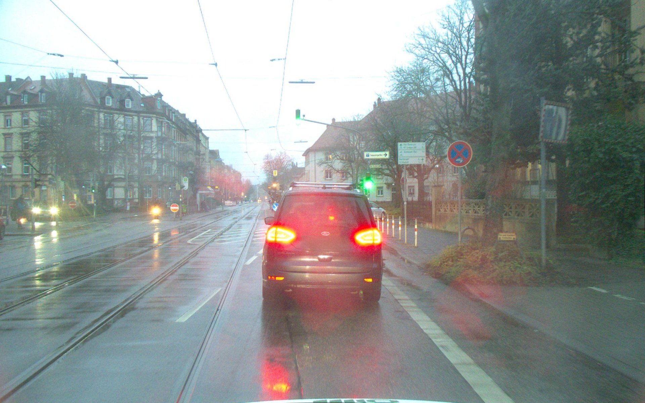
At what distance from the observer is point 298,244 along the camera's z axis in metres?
7.55

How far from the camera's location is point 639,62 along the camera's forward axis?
48.7ft

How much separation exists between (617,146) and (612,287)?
439 centimetres

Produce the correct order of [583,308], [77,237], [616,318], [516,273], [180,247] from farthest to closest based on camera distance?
1. [77,237]
2. [180,247]
3. [516,273]
4. [583,308]
5. [616,318]

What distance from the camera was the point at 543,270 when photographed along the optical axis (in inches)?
403

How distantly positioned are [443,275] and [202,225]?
3318cm

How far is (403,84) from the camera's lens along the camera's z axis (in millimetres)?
39478

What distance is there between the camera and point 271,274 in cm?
749

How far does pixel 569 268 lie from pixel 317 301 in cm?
693

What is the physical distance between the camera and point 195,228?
42609 millimetres

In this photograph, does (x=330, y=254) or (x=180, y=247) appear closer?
(x=330, y=254)

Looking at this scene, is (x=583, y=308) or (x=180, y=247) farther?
(x=180, y=247)

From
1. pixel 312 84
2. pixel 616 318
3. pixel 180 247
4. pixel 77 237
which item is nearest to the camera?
pixel 616 318

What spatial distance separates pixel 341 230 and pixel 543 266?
194 inches

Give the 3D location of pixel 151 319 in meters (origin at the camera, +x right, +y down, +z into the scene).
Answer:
(-2.33, 1.53, 7.17)

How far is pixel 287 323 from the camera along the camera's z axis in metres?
7.38

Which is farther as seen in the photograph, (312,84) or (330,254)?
(312,84)

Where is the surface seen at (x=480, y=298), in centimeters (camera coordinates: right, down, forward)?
(267, 166, 949)

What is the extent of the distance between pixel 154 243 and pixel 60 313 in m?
35.6

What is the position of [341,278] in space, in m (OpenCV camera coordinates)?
(0.19, 1.06, 7.46)

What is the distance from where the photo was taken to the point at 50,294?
31.4ft

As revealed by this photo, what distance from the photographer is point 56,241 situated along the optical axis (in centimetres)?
4567

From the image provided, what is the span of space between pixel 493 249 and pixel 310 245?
500 centimetres
